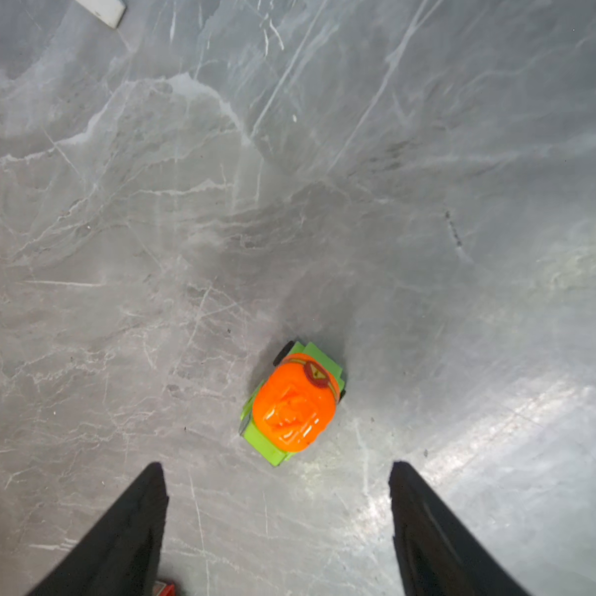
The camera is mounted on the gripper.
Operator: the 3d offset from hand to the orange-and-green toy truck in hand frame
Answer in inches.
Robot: right: 0.1, then up: 0.0, then forward: 1.0
